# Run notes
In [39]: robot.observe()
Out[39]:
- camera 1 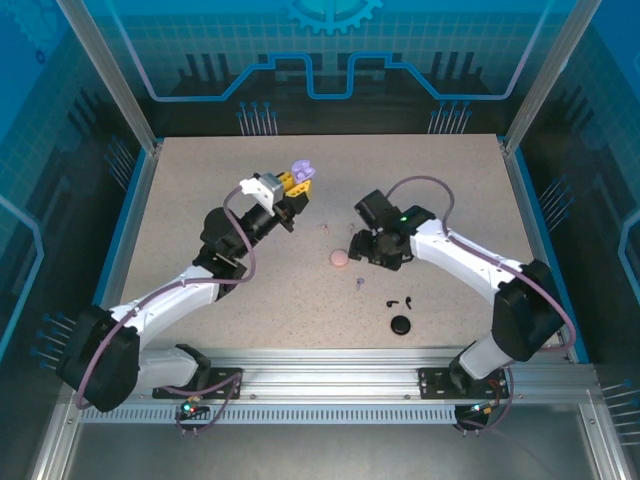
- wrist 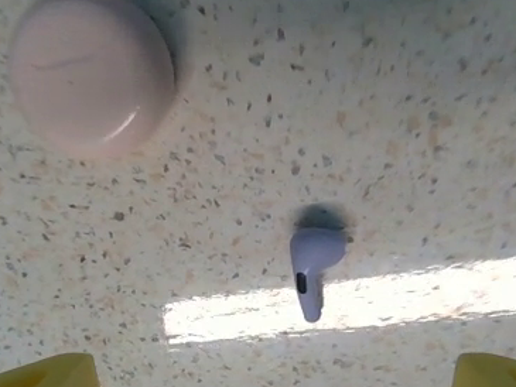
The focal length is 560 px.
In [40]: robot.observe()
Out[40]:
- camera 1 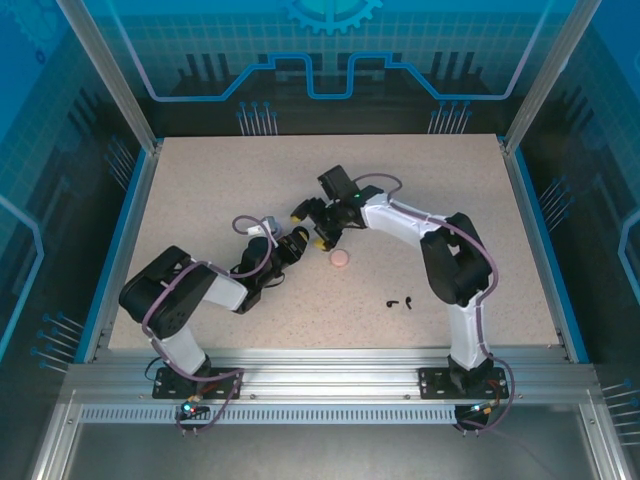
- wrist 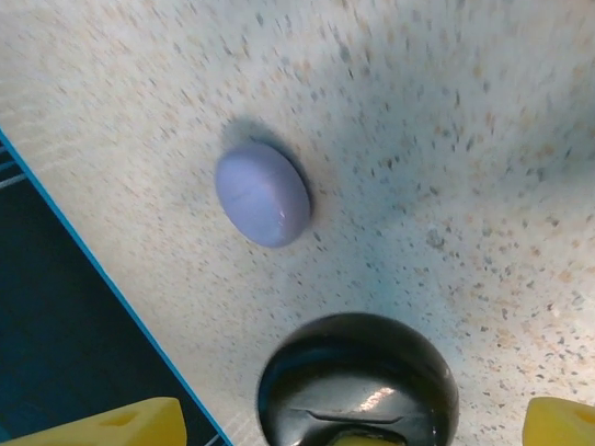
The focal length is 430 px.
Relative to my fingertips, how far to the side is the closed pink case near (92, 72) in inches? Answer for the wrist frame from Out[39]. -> 1.9 in left, approximately.
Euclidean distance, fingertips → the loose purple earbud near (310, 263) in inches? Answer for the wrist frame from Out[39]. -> Approximately 2.8 in.
